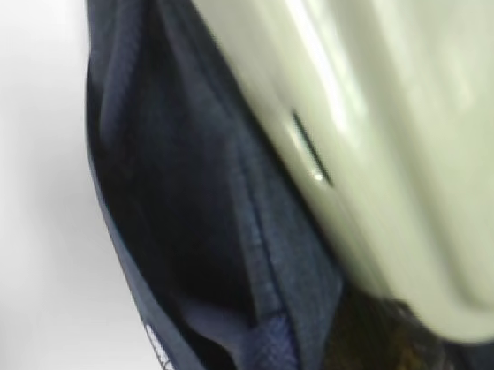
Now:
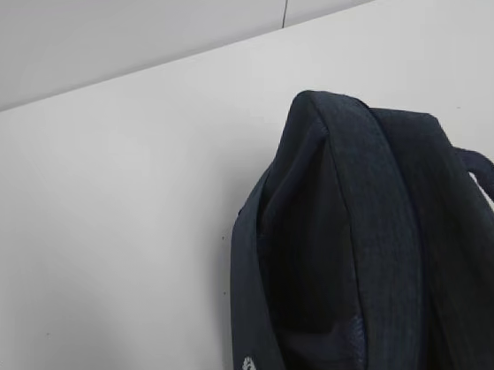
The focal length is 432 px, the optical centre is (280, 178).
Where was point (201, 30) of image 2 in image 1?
out of view
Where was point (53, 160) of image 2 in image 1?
out of view
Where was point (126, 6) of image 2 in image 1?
out of view
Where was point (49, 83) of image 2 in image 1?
out of view
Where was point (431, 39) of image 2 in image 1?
out of view
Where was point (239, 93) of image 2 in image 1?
out of view
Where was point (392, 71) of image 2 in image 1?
out of view
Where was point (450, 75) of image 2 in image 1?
out of view
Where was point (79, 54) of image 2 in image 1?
out of view
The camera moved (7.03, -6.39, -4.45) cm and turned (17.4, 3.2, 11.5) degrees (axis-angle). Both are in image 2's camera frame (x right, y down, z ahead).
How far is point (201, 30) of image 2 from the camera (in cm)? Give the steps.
Match in image 1: out of view, so can't triangulate
Depth ~ 50.9 cm
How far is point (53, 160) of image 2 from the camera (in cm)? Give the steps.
Match in image 1: out of view, so can't triangulate
Depth ~ 41.5 cm
